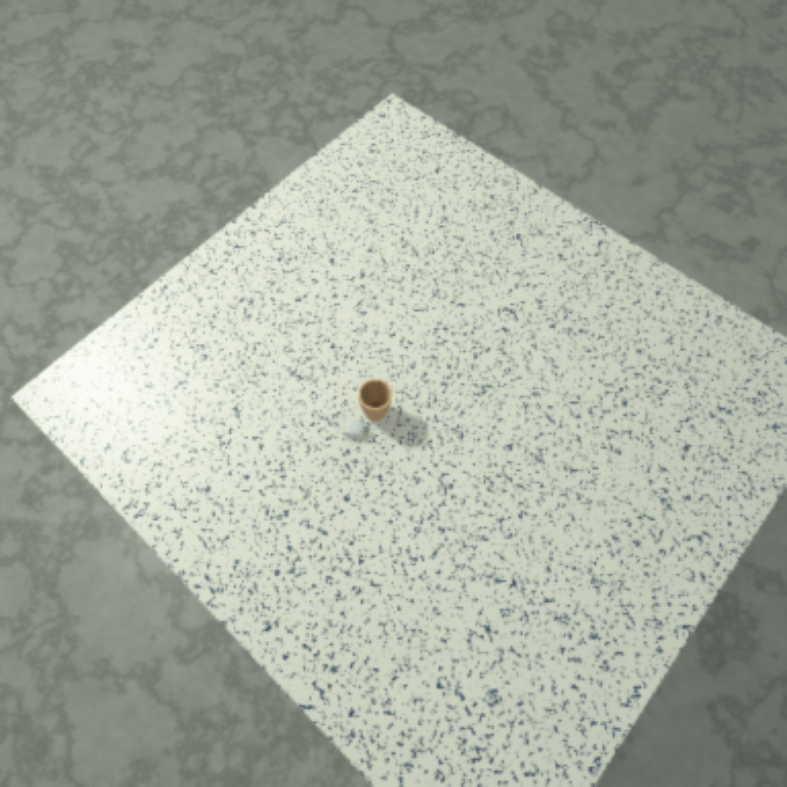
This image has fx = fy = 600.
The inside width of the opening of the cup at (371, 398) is 47 mm.
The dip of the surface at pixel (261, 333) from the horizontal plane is 0 deg.
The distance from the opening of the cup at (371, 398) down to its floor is 67 mm.
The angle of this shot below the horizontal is 66 deg.
